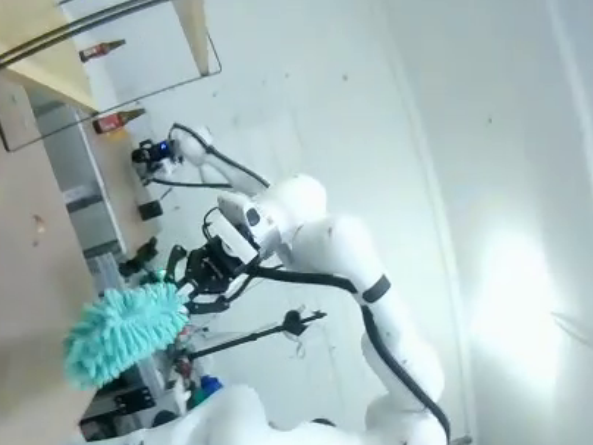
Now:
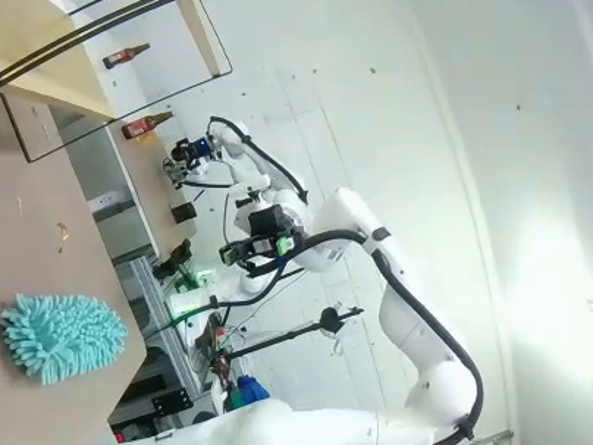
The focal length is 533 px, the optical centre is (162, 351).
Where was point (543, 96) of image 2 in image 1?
[516, 110]
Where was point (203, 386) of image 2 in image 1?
[165, 385]
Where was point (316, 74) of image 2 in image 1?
[288, 78]
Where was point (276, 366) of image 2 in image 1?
[238, 367]
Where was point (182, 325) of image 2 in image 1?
hidden
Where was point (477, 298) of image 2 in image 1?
[439, 306]
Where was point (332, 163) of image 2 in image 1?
[300, 167]
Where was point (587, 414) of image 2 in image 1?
[547, 423]
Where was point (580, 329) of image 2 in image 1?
[542, 339]
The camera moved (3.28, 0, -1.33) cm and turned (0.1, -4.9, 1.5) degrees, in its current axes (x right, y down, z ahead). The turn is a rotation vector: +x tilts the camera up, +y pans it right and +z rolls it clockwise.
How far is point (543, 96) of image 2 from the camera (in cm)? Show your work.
Same point in image 1: (516, 110)
Lens distortion: too large to triangulate
Estimated depth: about 166.0 cm
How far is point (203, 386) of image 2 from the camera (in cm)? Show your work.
Same point in image 1: (165, 385)
Lens distortion: small
Without the rotation = (165, 385) rotated by (-0.1, 4.9, -1.5) degrees = (212, 385)
Parallax in x = 212 - 203 = 9 px, too small to triangulate
Estimated depth: about 197.0 cm
